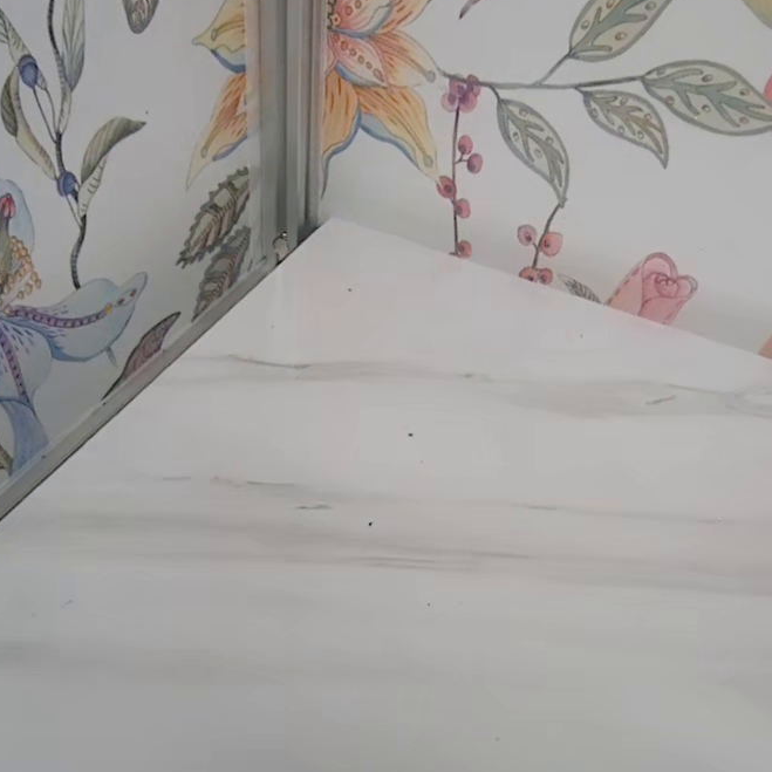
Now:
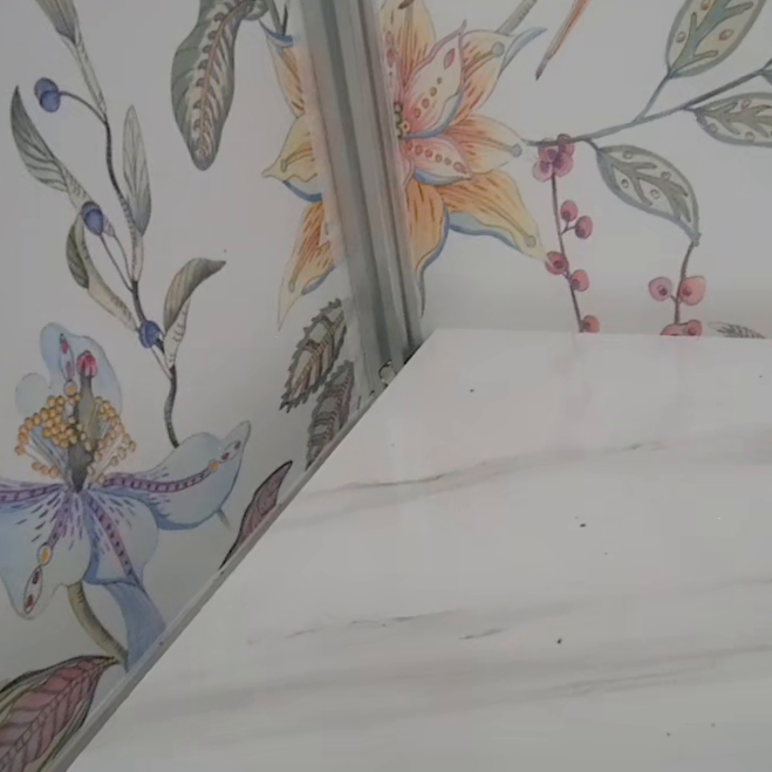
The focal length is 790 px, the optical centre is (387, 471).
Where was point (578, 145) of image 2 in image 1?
[483, 90]
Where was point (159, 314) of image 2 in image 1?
[78, 166]
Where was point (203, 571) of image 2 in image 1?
[86, 399]
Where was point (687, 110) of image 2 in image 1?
[577, 90]
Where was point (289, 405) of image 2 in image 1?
[185, 262]
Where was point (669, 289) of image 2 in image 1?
[533, 237]
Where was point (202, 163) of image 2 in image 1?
[136, 26]
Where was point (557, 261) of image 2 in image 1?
[446, 186]
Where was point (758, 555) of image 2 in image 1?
[530, 486]
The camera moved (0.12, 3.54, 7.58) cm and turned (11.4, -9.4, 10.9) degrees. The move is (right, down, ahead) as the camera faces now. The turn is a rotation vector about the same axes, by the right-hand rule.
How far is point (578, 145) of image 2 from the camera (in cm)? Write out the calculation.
Same point in image 1: (483, 90)
Lens distortion: small, but non-square pixels can throw off triangulation
Depth: about 46.7 cm
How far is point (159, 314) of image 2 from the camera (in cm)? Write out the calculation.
Same point in image 1: (78, 166)
Lens distortion: small, but non-square pixels can throw off triangulation
Depth: about 38.7 cm
